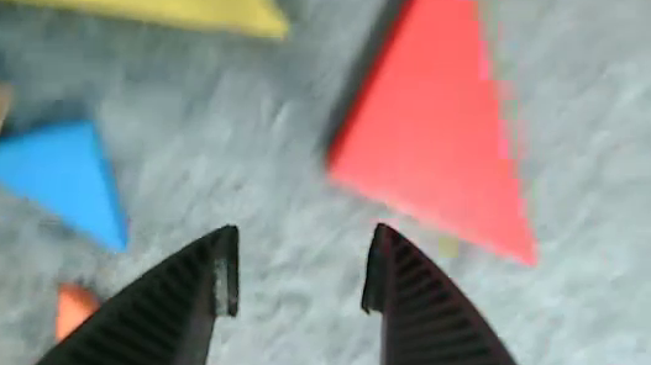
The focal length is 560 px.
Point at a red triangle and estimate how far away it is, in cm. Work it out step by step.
Location: (434, 121)
Edges: (329, 126), (499, 88)
Size in pixels = sqrt((499 - 329)^2 + (126 - 88)^2) = 174 px
Actual size ≈ 4.8 cm
Depth = focal length * actual size / size in pixels = 560 * 4.8 / 174 = 15.4 cm
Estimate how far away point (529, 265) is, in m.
0.171
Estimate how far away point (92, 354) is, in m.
0.085
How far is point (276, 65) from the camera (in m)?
0.152
